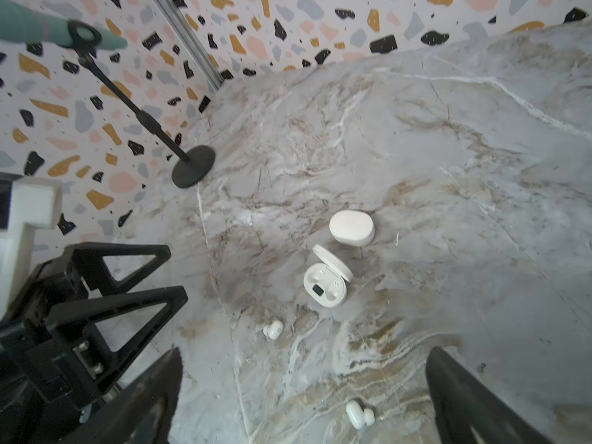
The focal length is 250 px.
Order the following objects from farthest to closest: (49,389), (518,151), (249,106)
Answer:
(249,106), (518,151), (49,389)

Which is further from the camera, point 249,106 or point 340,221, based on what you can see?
point 249,106

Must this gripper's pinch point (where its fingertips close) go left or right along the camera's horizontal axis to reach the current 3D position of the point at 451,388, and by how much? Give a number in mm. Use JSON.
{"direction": "right", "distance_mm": 47}

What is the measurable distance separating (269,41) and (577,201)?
0.672m

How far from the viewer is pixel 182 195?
570 millimetres

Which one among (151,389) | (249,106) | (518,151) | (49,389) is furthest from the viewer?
(249,106)

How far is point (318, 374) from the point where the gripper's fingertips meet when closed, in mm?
218

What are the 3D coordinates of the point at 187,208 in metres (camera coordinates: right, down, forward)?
(-0.231, -0.027, 0.539)

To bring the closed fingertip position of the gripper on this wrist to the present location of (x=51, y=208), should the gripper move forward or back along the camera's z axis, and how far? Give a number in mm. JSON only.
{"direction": "forward", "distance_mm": 82}

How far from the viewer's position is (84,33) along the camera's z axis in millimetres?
406

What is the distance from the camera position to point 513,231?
10.52 inches

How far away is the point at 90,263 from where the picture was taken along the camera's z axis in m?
0.254

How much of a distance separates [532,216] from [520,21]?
1.199 ft

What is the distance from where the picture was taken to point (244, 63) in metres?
0.730

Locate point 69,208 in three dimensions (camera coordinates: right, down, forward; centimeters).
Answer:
(-51.9, -2.9, 58.6)

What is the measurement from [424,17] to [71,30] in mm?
599

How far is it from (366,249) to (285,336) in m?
0.147

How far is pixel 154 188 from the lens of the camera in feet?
2.098

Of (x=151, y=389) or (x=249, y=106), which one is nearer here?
(x=151, y=389)

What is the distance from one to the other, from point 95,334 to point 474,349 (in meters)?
0.316

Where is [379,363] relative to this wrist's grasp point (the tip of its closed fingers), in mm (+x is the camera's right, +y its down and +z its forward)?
(86, 90, 166)

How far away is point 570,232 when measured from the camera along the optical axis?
0.805 feet

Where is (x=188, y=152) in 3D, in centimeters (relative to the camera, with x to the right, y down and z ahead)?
(-26.4, -15.9, 62.1)

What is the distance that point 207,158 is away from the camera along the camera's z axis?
58.1 cm

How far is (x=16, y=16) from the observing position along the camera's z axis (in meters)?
0.319

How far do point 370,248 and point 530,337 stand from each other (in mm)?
169

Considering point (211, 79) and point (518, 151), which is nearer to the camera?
point (518, 151)
